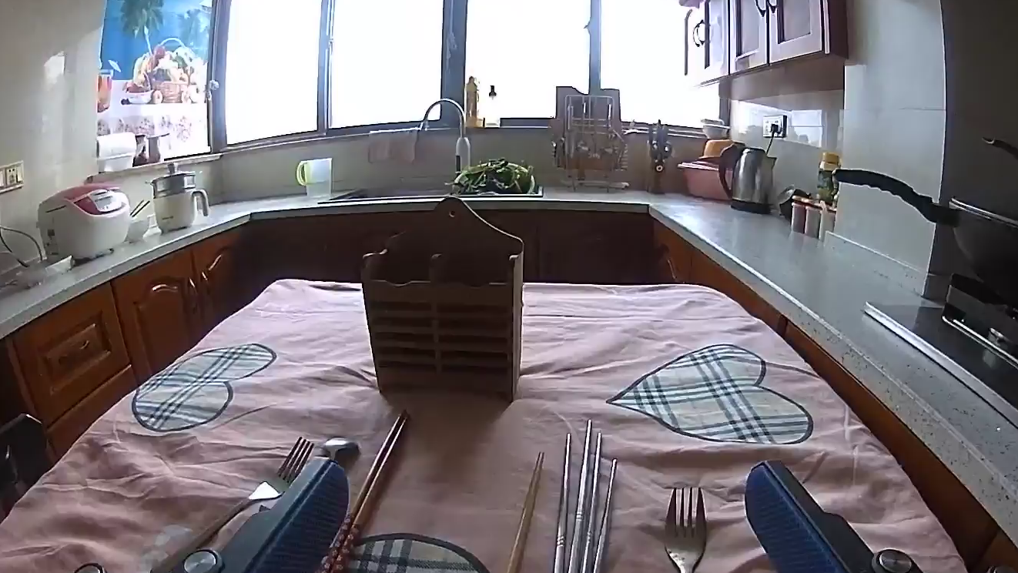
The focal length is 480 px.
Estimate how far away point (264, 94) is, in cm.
196.2
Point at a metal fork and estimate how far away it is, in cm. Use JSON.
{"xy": [682, 527], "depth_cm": 28.7}
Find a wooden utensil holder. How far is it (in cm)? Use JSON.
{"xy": [443, 290], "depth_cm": 41.9}
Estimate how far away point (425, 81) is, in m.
2.005
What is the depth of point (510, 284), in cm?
41.4
